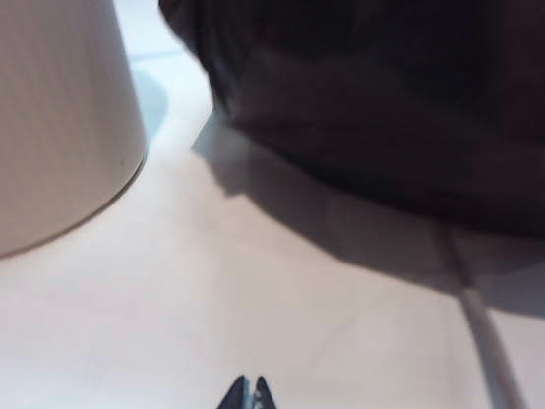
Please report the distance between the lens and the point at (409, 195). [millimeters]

244

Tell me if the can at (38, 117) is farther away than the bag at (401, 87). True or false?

true

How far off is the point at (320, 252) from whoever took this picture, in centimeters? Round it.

26

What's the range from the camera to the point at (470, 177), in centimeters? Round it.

19

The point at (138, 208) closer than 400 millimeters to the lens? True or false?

true

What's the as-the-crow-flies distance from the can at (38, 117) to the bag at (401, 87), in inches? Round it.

8

